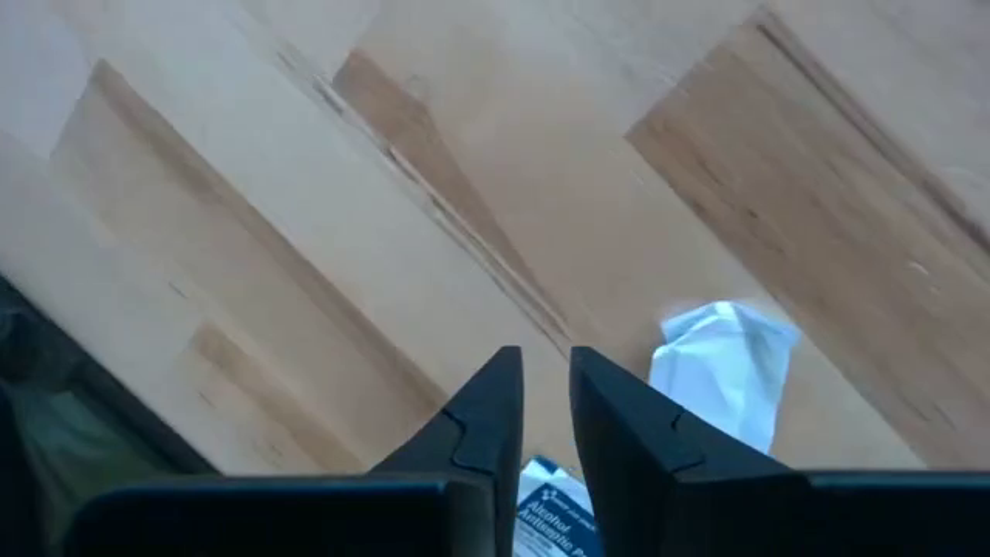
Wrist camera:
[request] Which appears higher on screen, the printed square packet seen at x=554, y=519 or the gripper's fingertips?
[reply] The gripper's fingertips
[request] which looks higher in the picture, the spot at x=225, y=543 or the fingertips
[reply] The fingertips
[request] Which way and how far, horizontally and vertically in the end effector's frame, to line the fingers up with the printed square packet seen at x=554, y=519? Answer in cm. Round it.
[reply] Right 1 cm, down 8 cm
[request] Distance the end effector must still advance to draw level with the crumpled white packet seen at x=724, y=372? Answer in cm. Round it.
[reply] 3 cm
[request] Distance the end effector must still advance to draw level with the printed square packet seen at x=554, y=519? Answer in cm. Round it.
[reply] 3 cm
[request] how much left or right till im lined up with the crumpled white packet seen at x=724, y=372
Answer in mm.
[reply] Right 52 mm
